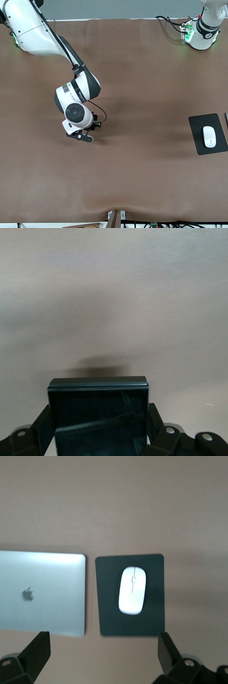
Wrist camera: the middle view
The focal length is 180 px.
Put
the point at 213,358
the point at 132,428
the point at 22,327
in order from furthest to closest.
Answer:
the point at 213,358
the point at 22,327
the point at 132,428

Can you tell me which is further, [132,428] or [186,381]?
[186,381]

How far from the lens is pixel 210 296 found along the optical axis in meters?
0.156

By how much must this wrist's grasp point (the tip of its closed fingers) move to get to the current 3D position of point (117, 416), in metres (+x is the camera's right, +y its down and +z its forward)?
(0.014, -0.007, -0.032)

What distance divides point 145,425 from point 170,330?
82 mm

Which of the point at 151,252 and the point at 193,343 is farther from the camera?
the point at 193,343

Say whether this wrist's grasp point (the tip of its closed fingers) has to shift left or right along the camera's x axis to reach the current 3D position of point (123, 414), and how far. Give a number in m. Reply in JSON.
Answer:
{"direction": "right", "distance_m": 0.018}

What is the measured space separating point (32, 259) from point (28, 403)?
0.427 feet

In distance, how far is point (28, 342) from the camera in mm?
159

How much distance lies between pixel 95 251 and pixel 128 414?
124 mm

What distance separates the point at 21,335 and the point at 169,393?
0.151 meters

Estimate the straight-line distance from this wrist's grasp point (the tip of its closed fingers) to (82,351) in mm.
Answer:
54

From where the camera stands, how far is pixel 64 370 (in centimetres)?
16.9

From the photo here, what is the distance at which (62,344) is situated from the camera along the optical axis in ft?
0.530

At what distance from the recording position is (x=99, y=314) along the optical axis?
0.509ft

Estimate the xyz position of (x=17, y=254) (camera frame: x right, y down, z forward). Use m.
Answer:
(-0.072, -0.066, 0.137)

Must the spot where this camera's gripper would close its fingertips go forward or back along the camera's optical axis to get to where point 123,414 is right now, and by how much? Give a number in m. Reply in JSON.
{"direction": "back", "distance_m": 0.032}

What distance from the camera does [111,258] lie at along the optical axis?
0.465 feet

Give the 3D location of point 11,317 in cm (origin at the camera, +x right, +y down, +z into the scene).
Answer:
(-8.5, -2.1, 15.1)

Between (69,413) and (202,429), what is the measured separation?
0.157 m

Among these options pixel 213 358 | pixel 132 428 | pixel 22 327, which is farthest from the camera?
pixel 213 358

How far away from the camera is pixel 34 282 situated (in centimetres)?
14.4

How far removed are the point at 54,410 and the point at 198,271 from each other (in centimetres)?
15.6

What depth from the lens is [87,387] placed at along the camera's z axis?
0.420ft

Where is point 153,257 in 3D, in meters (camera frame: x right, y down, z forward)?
(0.031, -0.066, 0.144)

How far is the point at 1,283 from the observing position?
14.2cm
